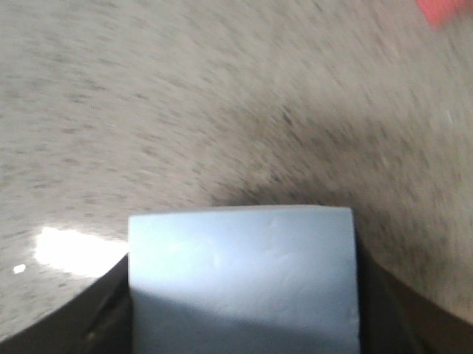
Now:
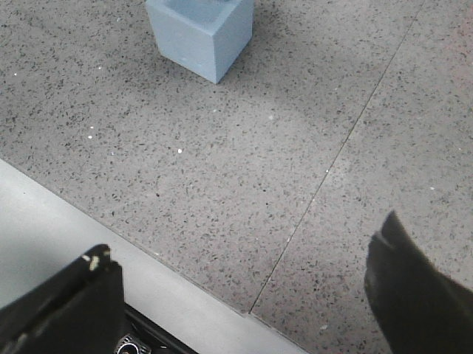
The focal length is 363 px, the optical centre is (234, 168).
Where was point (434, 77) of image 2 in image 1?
[343, 105]
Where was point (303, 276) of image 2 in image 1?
out of view
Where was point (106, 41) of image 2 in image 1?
out of view
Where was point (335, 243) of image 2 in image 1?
out of view
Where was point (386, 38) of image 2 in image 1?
[259, 53]
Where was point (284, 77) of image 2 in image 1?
[112, 176]
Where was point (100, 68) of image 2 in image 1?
out of view
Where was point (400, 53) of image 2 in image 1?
[285, 76]
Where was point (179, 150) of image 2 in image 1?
out of view
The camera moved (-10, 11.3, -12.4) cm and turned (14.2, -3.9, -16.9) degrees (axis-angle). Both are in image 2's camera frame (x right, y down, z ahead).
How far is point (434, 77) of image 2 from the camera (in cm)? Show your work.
Same point in image 1: (343, 105)
Lens distortion: small
Without the rotation = (343, 105) rotated by (-14.2, 3.9, 16.9) degrees = (371, 233)
Shift in y = 233 - 77 = 156 px
Pixels from centre = 233 - 168 = 65 px
Depth = (focal length × move down - pixels from centre × move ahead) / shift = (363 × 11.3 - 65 × (-12.4)) / 156 = (4101.9 - (-806)) / 156 = 4907.9 / 156 = 31.5 cm
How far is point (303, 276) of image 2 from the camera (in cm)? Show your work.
Same point in image 1: out of view, so can't triangulate
Depth by eye ≈ 25.4 cm
